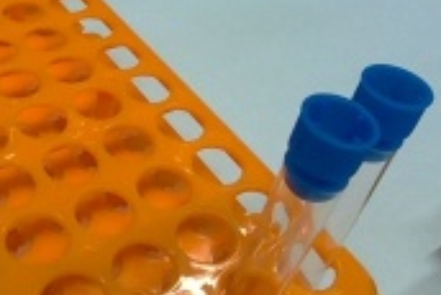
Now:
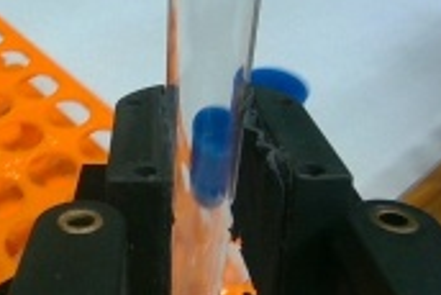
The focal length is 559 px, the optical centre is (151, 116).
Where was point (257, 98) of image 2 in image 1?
moved
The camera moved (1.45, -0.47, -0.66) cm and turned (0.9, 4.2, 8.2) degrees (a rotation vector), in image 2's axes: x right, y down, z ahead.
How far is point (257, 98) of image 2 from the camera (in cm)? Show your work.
Same point in image 1: it moved, so can't triangulate
Depth by eye ≈ 9.8 cm
